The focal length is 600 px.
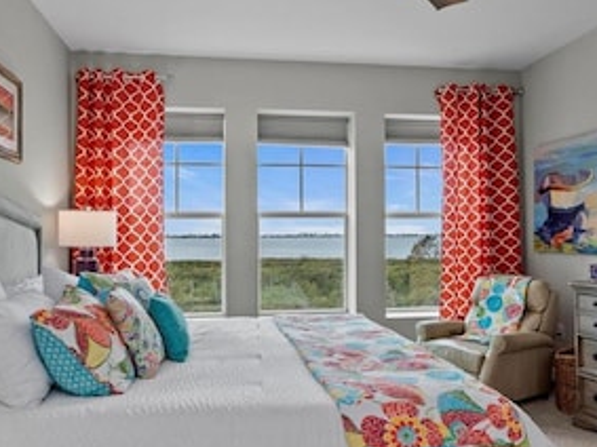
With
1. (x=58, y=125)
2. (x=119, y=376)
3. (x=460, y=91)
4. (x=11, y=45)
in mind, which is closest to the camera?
(x=119, y=376)

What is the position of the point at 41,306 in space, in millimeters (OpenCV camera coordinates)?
(-954, 308, 2199)

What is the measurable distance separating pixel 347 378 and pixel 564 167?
329 cm

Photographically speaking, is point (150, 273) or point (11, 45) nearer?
point (11, 45)

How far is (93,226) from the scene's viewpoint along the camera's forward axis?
13.0 ft

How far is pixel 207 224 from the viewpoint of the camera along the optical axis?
5015mm

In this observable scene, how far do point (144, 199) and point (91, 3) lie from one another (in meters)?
1.52

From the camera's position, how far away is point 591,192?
4.23 m

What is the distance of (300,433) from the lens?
1.65 meters

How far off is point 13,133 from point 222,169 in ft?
6.20

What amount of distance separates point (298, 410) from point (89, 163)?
338 centimetres

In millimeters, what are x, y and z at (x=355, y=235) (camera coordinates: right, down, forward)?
(483, 98, 5061)

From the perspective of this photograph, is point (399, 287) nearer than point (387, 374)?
No

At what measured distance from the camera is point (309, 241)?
5.22 metres

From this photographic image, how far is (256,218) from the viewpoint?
4.93 m

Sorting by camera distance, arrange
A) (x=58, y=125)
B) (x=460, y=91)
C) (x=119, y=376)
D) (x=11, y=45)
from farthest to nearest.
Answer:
(x=460, y=91) → (x=58, y=125) → (x=11, y=45) → (x=119, y=376)

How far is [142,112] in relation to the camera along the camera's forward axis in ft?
15.1

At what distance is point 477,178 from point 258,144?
6.18 feet

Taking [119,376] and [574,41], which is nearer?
[119,376]

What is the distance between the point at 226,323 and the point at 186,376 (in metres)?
1.16

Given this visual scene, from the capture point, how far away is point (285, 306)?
17.1 ft

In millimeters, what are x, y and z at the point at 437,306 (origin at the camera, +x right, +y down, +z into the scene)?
(1250, 748, 5353)

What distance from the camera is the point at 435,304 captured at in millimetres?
5388
